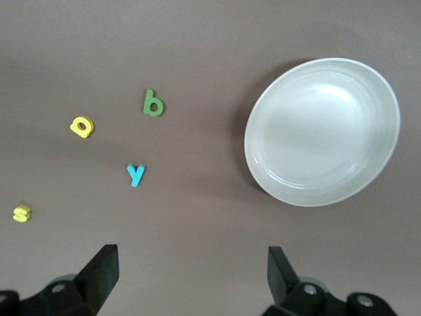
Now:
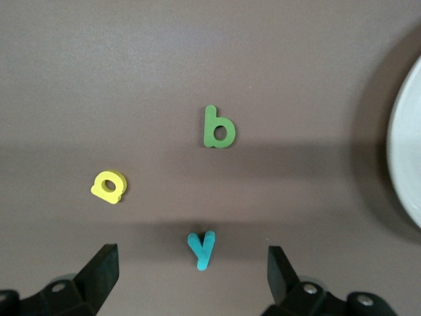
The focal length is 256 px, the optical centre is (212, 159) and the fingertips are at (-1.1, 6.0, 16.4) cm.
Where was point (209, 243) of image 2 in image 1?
[140, 171]
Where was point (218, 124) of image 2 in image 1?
[153, 101]
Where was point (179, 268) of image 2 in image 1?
[120, 183]
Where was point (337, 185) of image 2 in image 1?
[220, 140]
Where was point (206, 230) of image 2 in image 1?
[140, 163]
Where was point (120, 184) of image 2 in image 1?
[89, 126]
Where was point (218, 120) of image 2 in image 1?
[153, 99]
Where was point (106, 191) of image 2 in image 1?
[79, 129]
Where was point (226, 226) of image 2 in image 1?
[152, 163]
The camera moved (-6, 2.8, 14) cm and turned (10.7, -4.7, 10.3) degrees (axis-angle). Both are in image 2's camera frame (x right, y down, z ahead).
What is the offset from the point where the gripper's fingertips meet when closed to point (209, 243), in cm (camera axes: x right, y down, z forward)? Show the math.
In image 1: (140, 171)
Lens distortion: small
Without the rotation = (140, 171) rotated by (-10.7, 4.7, -10.3) degrees = (168, 230)
Parallax in x = 168 - 209 = -41 px
Pixels from centre = 168 - 212 = -44 px
Depth = (focal length · move right - pixels from centre · move ahead) / parallax = (256 · (-6) - (-44) · 14) / (-41) = (-1536 - (-616)) / (-41) = -920 / (-41) = 22.4 cm
Right of the camera = (x - centre x) · depth / focal length = (209 - 212) · 22.4 / 256 = -0.3 cm
Down from the camera = (y - centre y) · depth / focal length = (243 - 159) · 22.4 / 256 = 7.3 cm
From the fingertips = (right, down, depth) - fingertips = (-0.3, 7.3, 22.4) - (-1.1, 6.0, 16.4) = (0.8, 1.3, 6.0) cm
Between the fingers? no
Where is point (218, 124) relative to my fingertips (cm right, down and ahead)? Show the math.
In image 1: (153, 101)
Lens distortion: small
Without the rotation = (153, 101) rotated by (-10.7, 4.7, -10.3) degrees = (171, 159)
Parallax in x = 171 - 218 = -47 px
Pixels from centre = 171 - 212 = -41 px
Depth = (focal length · move right - pixels from centre · move ahead) / parallax = (256 · (-6) - (-41) · 14) / (-47) = (-1536 - (-574)) / (-47) = -962 / (-47) = 20.5 cm
Right of the camera = (x - centre x) · depth / focal length = (218 - 212) · 20.5 / 256 = 0.5 cm
Down from the camera = (y - centre y) · depth / focal length = (124 - 159) · 20.5 / 256 = -2.8 cm
From the fingertips = (right, down, depth) - fingertips = (0.5, -2.8, 20.5) - (-1.1, 6.0, 16.4) = (1.6, -8.8, 4.1) cm
Between the fingers? no
